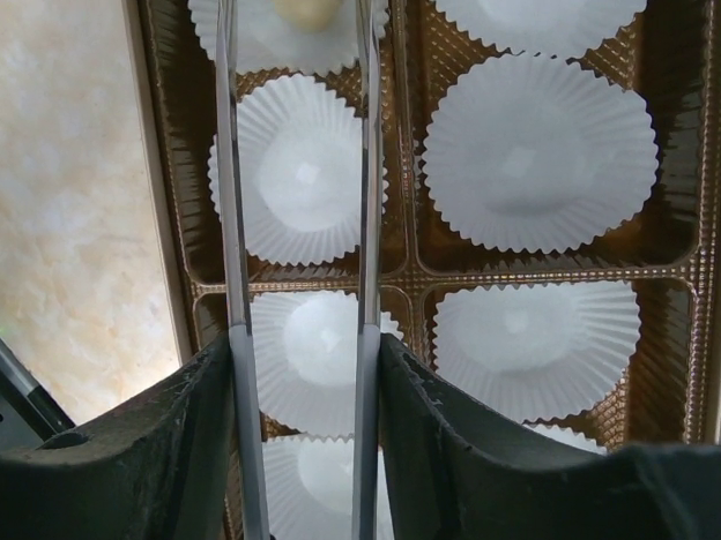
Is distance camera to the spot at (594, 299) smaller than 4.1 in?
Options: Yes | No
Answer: No
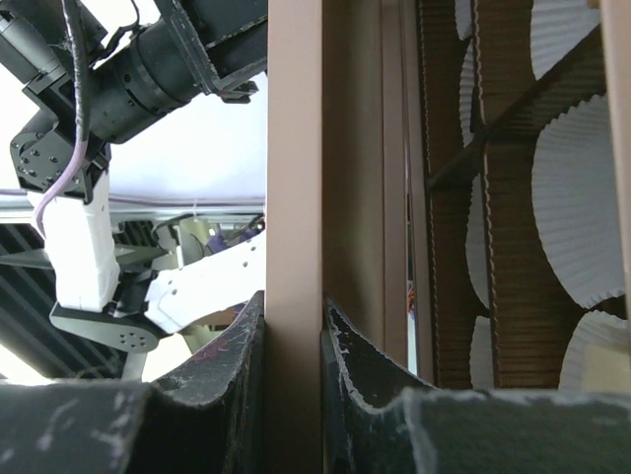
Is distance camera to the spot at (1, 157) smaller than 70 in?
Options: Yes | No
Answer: Yes
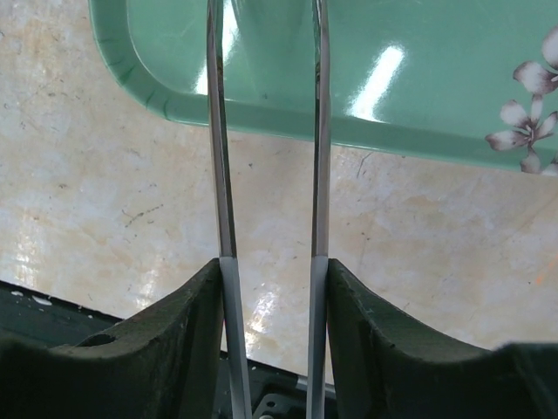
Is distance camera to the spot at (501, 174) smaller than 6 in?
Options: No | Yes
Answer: No
